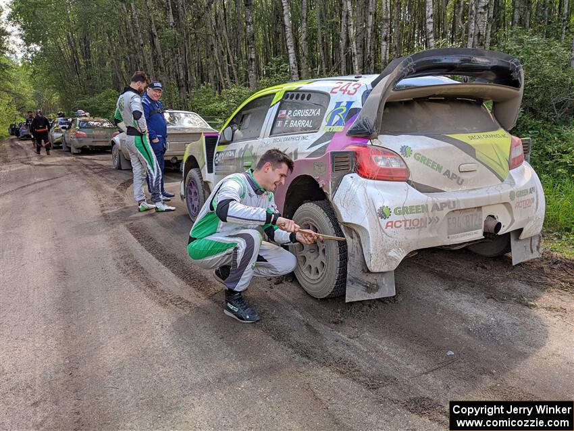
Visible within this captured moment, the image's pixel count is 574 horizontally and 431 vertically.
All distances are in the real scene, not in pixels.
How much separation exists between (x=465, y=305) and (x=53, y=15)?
118 feet

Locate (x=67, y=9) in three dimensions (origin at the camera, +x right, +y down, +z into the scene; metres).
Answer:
(-15.96, -14.97, 30.98)

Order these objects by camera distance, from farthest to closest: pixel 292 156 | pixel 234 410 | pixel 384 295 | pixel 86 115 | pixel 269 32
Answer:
pixel 269 32 → pixel 86 115 → pixel 292 156 → pixel 384 295 → pixel 234 410

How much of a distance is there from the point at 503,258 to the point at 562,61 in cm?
616

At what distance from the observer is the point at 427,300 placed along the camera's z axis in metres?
3.68

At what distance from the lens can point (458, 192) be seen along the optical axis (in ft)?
11.0

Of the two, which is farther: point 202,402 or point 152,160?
point 152,160

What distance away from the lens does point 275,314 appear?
3568 millimetres

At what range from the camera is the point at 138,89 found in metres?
7.30

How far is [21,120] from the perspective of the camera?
157 feet

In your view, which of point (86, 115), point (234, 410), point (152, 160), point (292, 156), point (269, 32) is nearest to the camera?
point (234, 410)

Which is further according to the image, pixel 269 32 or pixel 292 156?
pixel 269 32

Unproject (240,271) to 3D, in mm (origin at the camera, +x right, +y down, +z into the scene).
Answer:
(-384, 461, 3479)

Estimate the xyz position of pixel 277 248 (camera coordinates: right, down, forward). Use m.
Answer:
(-0.08, 0.29, 3.73)

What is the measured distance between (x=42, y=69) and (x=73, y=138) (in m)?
30.3

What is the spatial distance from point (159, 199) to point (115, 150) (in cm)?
647

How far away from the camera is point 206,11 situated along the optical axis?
19.5 metres

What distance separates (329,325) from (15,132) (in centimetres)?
4530

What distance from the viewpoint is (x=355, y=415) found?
7.68 feet

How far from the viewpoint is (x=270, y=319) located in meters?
3.49

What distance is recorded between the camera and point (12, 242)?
590cm

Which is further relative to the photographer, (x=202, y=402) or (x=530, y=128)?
(x=530, y=128)

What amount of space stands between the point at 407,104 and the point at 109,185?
28.3ft
